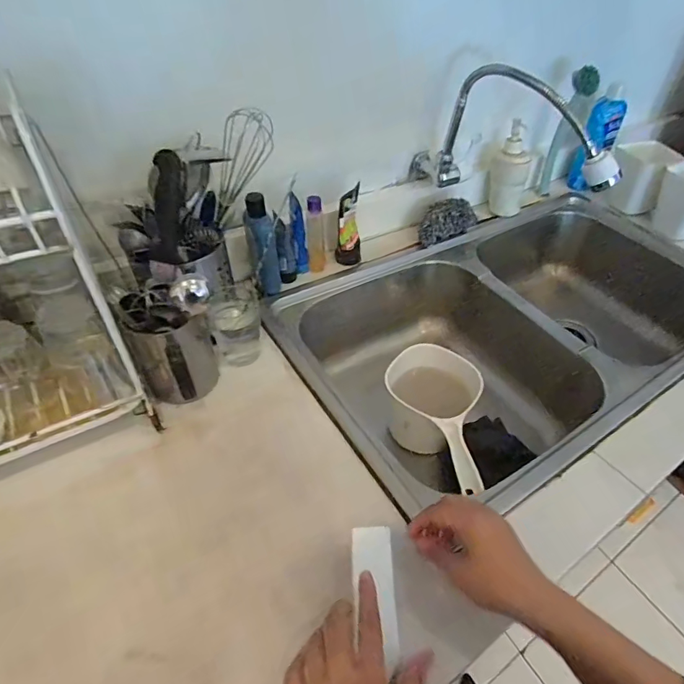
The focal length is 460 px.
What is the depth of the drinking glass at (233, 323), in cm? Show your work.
Edge pixels: (229, 285), (246, 365)
Actual span ~ 11.0 cm
Span in the image = sqrt((246 - 229)**2 + (365 - 285)**2) = 82 px
Distance from the camera = focal length * actual span / span in the image = 460 * 11.0 / 82 = 61.7 cm
